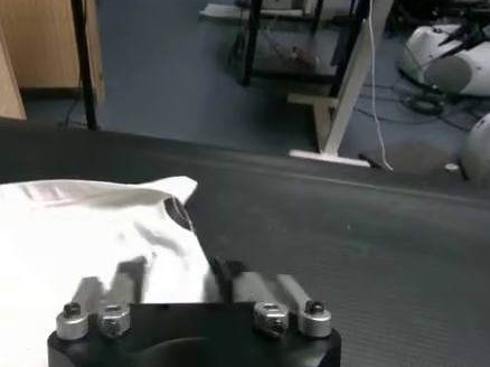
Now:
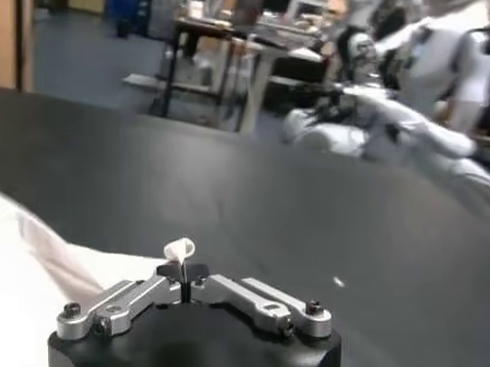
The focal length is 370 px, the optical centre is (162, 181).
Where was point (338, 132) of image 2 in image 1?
[486, 54]
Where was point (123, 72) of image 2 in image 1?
[200, 0]
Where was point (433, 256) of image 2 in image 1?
out of view
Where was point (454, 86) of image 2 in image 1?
out of view
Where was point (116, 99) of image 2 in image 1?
[194, 38]
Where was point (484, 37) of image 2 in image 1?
out of view
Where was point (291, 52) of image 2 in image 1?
out of view
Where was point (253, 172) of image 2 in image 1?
[481, 308]
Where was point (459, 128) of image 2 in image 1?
out of view
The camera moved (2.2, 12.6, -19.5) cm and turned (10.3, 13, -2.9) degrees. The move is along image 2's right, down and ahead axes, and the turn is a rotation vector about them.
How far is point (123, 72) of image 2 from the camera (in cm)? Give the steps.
Match in image 1: (200, 0)
Lens distortion: small
Corrected for the turn = (200, 0) rotated by (-10.3, -13, 2.9) degrees = (123, 77)
Shift in y = 77 - 72 = 5 px, too small to triangulate
Depth ~ 387.8 cm
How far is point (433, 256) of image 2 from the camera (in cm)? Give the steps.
Match in image 1: out of view, so can't triangulate
Depth ~ 33.4 cm
